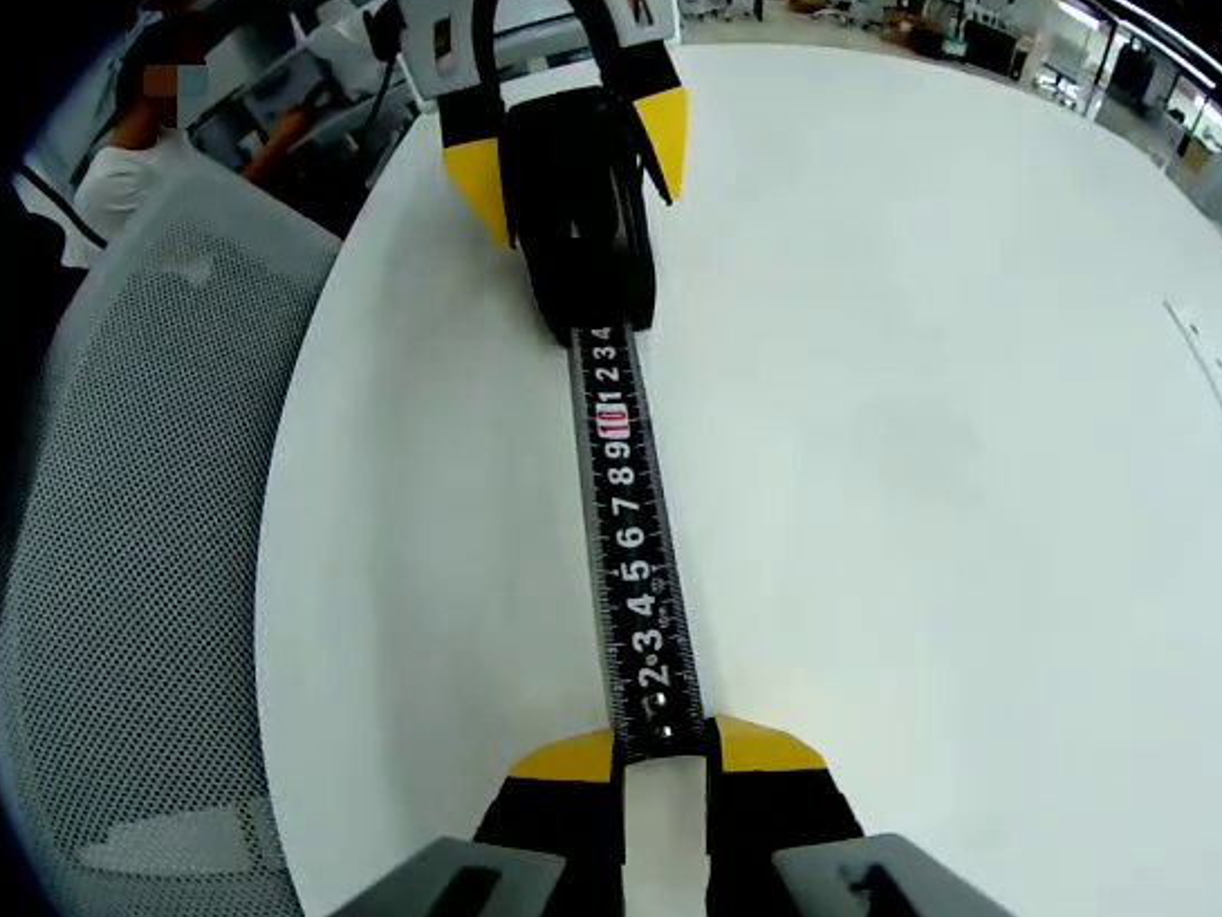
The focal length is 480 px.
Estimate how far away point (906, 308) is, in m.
0.173
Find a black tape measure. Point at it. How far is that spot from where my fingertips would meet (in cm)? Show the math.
Where the fingertips would meet: pixel (685, 722), depth ≈ 12.5 cm
Black tape measure: pixel (655, 702), depth ≈ 11.7 cm
Ahead = object depth − fingertip depth = 11.7 − 12.5 = -0.8 cm
Right of the fingertips ≈ -0.8 cm
Down from the fingertips ≈ -1.0 cm
Total distance = √(ahead² + right² + down²) = √((-0.8)² + (-0.8)² + (-1.0)²) = 1.5 cm
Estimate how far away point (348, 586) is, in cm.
14.9
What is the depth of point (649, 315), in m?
0.169
